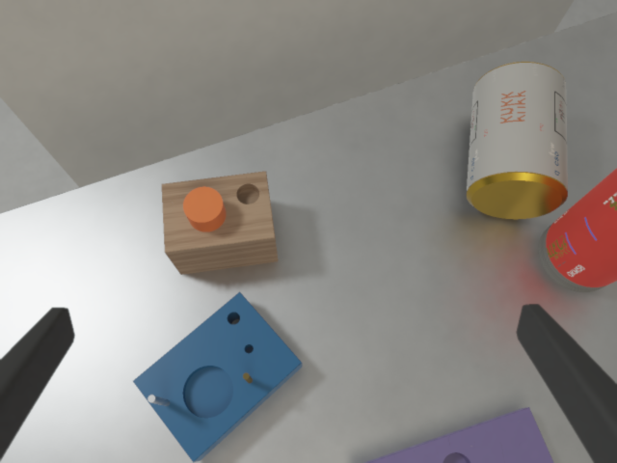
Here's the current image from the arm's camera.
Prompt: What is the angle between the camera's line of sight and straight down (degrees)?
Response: 22

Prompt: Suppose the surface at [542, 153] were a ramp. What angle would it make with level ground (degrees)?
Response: 8

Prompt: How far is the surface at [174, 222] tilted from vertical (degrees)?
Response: 90

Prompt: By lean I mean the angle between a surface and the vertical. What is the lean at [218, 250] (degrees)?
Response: 1

